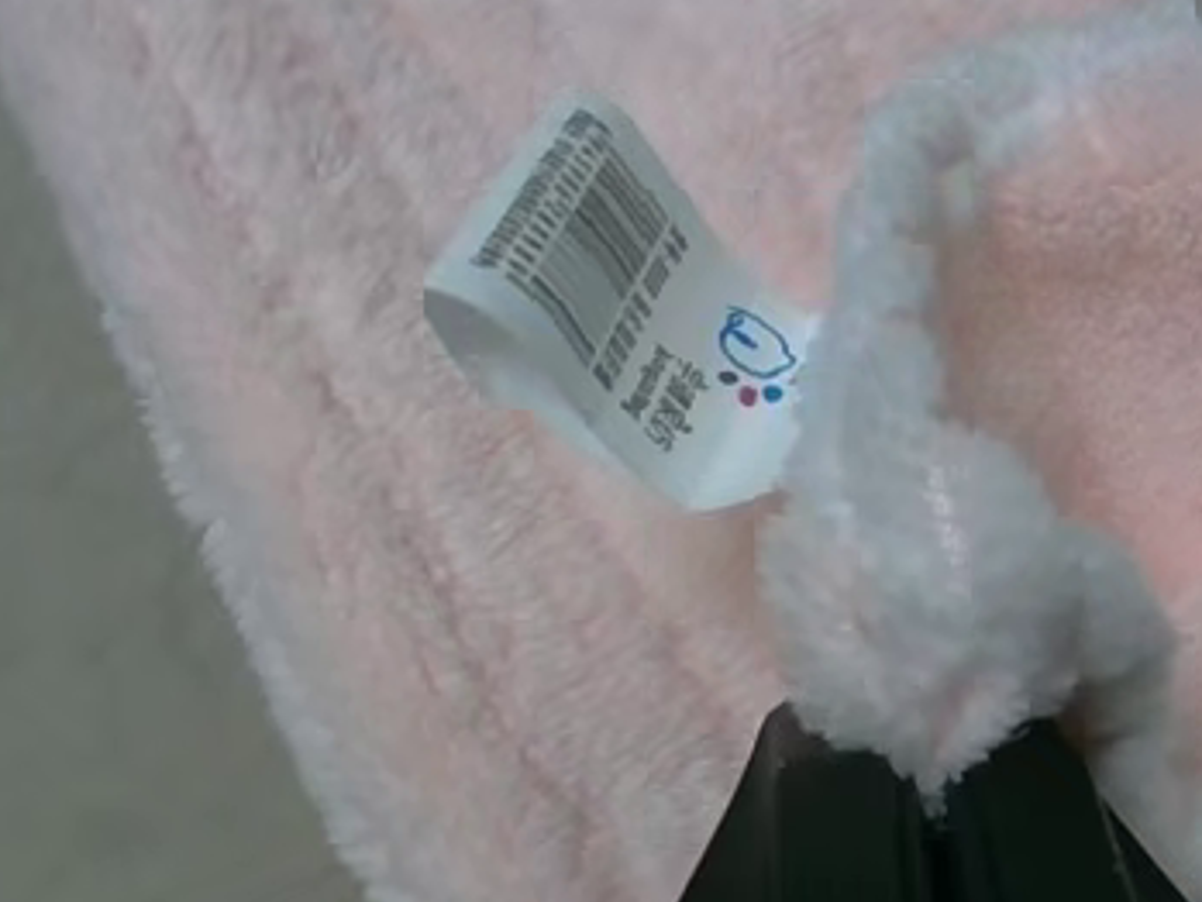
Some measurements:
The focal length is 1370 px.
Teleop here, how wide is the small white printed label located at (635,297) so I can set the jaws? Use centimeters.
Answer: Around 2.7 centimeters, I'd say.
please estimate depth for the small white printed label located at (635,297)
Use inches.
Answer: Its depth is about 3.8 inches.
